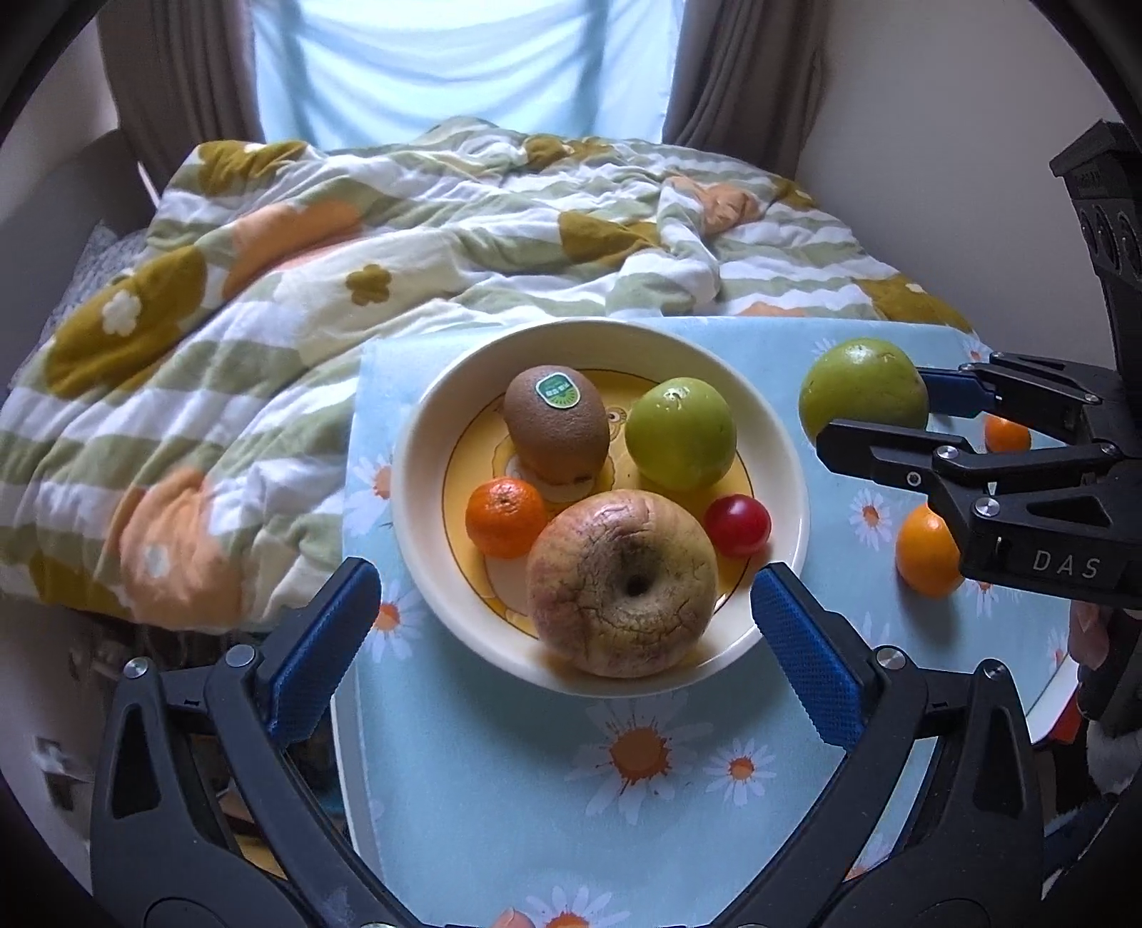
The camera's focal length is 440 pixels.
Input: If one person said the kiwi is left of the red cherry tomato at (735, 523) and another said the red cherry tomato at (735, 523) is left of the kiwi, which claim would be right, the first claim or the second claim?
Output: the first claim
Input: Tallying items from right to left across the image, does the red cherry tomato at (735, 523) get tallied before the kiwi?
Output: yes
